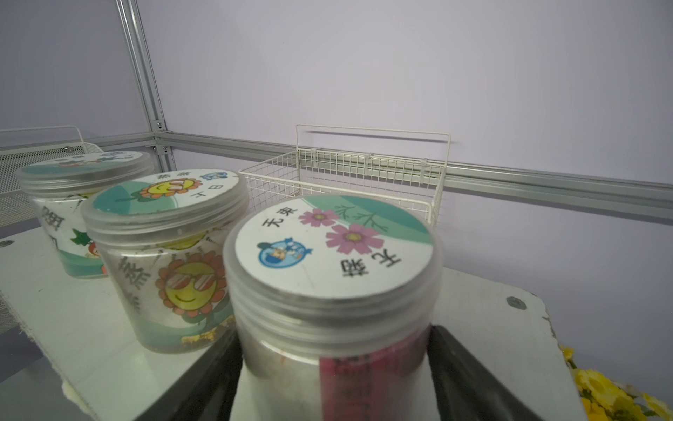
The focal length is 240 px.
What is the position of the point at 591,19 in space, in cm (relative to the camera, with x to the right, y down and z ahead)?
(27.5, -18.4, 24.9)

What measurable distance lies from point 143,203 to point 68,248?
13.8 cm

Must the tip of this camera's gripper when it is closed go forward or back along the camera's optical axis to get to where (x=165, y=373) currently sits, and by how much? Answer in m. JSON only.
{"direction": "forward", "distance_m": 0.037}

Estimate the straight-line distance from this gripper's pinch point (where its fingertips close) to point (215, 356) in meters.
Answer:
0.043

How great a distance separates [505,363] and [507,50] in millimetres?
322

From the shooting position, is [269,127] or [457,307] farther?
[269,127]

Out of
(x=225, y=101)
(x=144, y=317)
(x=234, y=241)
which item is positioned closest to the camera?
(x=234, y=241)

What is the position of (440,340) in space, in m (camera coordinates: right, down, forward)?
(0.037, 0.044, 0.081)

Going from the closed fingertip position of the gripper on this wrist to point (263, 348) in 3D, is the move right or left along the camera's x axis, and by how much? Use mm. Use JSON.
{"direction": "left", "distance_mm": 21}

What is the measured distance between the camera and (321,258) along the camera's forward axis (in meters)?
0.068

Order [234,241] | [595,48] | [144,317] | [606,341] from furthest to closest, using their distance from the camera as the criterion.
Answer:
[606,341], [595,48], [144,317], [234,241]

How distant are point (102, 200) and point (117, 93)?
2.221 feet

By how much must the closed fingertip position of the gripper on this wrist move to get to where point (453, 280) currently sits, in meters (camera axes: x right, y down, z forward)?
(0.102, 0.009, 0.105)

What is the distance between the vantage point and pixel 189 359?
0.459ft

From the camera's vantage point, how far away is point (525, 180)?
31.3cm

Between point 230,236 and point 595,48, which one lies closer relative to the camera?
point 230,236

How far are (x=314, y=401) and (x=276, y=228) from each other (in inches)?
1.93

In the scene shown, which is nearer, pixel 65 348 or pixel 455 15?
pixel 65 348

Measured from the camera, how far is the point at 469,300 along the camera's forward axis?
0.180 metres

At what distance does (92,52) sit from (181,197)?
704 mm

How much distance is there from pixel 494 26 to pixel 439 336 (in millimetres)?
355

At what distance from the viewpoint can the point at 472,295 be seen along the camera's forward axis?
18.5 cm

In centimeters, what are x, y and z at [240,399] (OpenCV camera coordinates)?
(-4.7, 9.2, 12.0)

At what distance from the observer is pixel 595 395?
190mm

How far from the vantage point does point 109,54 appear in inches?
22.33

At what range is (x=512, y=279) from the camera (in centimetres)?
37.3

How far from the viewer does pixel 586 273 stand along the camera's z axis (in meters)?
0.325
